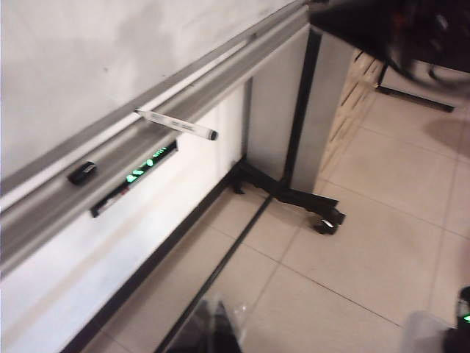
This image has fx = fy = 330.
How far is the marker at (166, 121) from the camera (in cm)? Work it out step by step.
Real span ~ 13.3 cm
Edges: (135, 112), (217, 136)
Apparent span = sqrt((217 - 135)**2 + (136 - 112)**2) = 85 px
Depth = focal length * real span / apparent span = 330 * 13.3 / 85 = 51.6 cm
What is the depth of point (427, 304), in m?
1.340
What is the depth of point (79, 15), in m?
0.357
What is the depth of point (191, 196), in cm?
144.6
